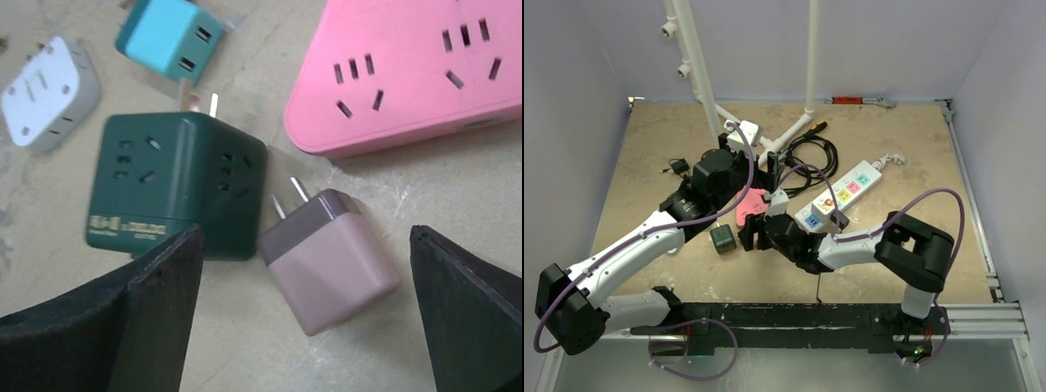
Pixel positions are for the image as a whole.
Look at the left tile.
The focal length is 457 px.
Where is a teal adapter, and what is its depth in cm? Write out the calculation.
Pixel: (171, 37)
Opposite edges: (129, 13), (211, 57)
Size in the image = √((211 − 129)² + (57 − 13)²) = 93 px
Actual size ≈ 5.0 cm
Depth = focal length × actual size ÷ size in the image = 457 × 5.0 ÷ 93 = 24.6 cm
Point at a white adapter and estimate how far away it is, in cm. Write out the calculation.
Pixel: (47, 93)
Opposite edges: (11, 135), (89, 57)
Size in the image = √((89 − 11)² + (135 − 57)²) = 110 px
Actual size ≈ 7.0 cm
Depth = focal length × actual size ÷ size in the image = 457 × 7.0 ÷ 110 = 29.1 cm
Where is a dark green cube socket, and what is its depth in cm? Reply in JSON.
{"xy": [174, 182], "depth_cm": 16.9}
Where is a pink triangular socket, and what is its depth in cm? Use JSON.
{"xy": [509, 46], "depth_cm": 15.3}
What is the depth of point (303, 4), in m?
0.23
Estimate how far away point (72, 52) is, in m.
0.28
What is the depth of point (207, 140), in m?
0.18
